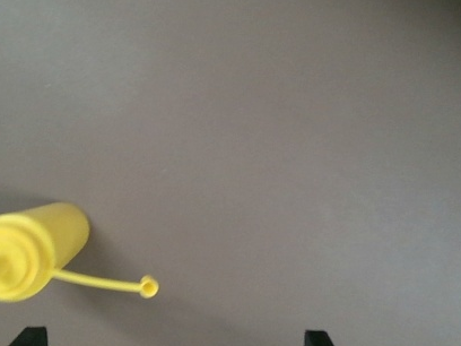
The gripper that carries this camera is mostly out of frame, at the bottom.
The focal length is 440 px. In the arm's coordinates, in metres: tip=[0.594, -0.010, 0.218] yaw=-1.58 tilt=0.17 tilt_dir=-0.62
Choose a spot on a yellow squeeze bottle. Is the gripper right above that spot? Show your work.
Yellow squeeze bottle: at (18, 251)
Where the gripper would land: (169, 255)
Error right in the picture ≈ -0.080 m
Error up in the picture ≈ 0.025 m
Picture right, in the arm's axes = (cos(yaw), sin(yaw)) = (cos(-1.58), sin(-1.58)) = (-0.009, -1.000)
Picture up, in the arm's axes = (-sin(yaw), cos(yaw)) = (1.000, -0.009)
Move = error right · picture right + error up · picture up = -0.080 · (-0.009, -1.000) + 0.025 · (1.000, -0.009) = (0.026, 0.080) m
Target = tip + move = (0.594, -0.010) + (0.026, 0.080) = (0.620, 0.070) m
Distance to move = √(0.026² + 0.080²) = 0.084 m
Lined up (within 0.02 m)? 0.084 ≥ 0.02, so no
